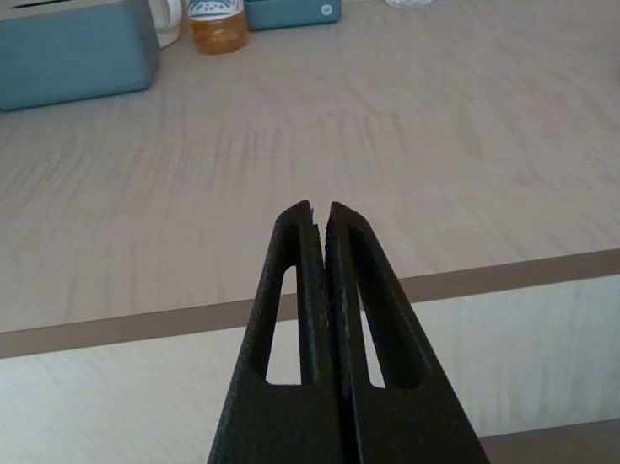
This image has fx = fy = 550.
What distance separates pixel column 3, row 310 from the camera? 11.8 inches
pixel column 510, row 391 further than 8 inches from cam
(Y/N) Y
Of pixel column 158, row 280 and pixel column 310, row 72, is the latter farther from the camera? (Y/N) Y
